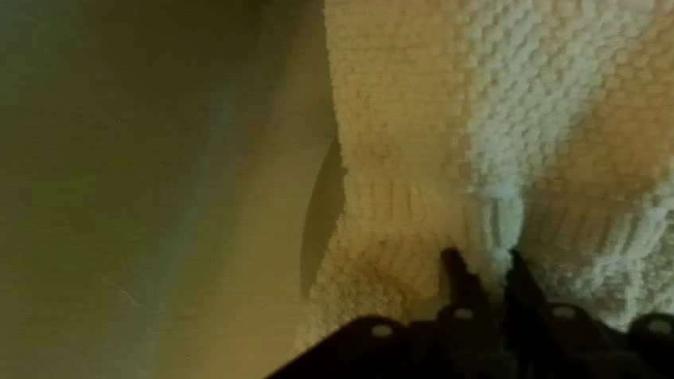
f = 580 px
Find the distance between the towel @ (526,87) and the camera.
0.146 m
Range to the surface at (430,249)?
0.160 m
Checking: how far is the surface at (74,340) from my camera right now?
0.406 m
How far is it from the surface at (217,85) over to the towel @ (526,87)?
0.439 m
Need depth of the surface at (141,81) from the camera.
0.454 m
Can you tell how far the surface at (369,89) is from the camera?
0.159 m
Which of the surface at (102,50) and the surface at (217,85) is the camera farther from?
The surface at (217,85)
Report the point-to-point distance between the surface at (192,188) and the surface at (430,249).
0.390 m
